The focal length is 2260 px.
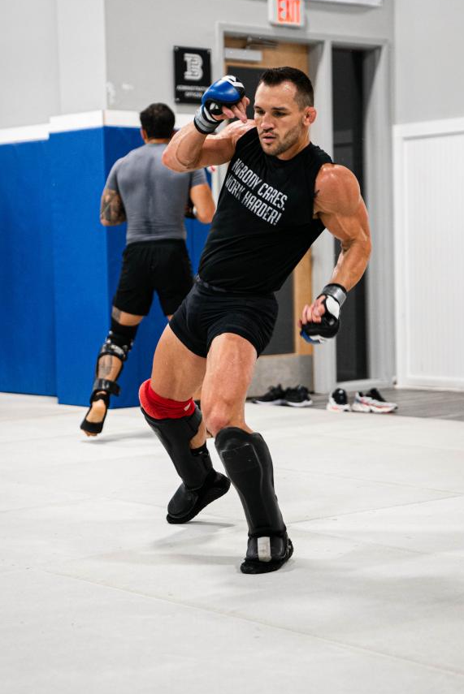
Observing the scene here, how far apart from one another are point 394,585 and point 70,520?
2.49 meters

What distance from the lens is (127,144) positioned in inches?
688

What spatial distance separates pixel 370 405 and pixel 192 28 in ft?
11.3

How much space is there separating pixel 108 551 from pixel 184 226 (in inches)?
253

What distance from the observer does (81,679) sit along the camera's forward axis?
237 inches

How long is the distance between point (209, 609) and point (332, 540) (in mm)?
1826

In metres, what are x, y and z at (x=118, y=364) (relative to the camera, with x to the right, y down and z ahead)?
(-0.74, 0.12, 14.75)

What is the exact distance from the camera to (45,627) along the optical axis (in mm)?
6944

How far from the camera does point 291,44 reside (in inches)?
772

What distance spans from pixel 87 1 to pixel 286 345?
396 cm

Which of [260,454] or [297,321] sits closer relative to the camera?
[260,454]

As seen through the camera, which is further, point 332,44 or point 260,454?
point 332,44

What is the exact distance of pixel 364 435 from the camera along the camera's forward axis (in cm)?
1459

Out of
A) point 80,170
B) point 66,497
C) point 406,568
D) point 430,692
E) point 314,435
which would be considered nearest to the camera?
point 430,692

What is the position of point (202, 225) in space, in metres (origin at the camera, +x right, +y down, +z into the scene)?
(-0.24, -0.98, 18.27)

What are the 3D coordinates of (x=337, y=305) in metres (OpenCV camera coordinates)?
(0.38, -0.15, 8.23)

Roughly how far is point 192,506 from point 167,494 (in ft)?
4.28

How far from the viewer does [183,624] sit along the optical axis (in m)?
6.96

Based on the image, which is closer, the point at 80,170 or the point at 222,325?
the point at 222,325

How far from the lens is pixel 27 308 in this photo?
770 inches

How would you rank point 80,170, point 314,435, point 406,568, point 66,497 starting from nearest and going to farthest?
point 406,568, point 66,497, point 314,435, point 80,170

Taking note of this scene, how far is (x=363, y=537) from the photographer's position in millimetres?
9161

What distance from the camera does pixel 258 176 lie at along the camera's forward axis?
8.67m
